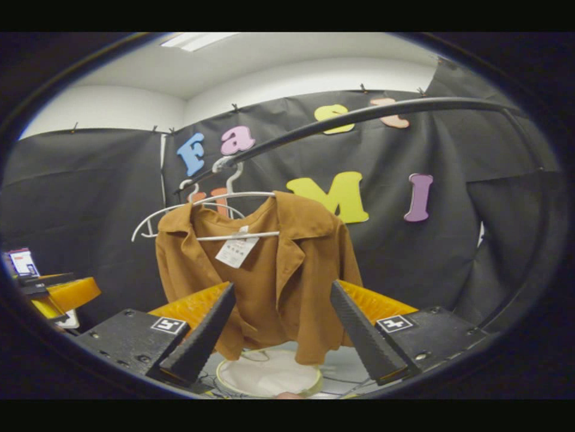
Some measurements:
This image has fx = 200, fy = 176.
camera range to the rail at (375, 114): 5.8 in
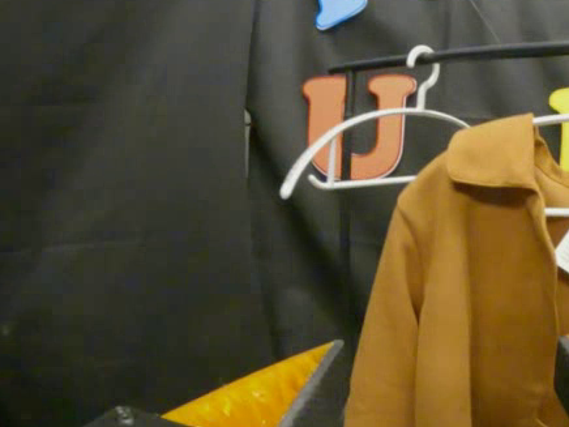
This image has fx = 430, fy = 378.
camera range to the spot at (255, 82): 42.4 in
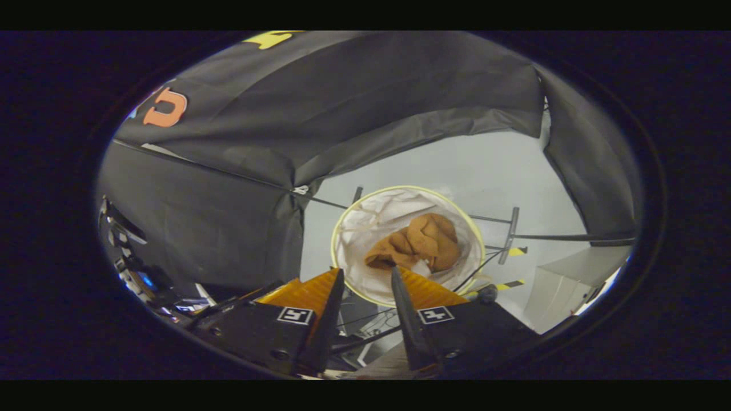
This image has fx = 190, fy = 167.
camera range to the spot at (226, 278): 45.7 in
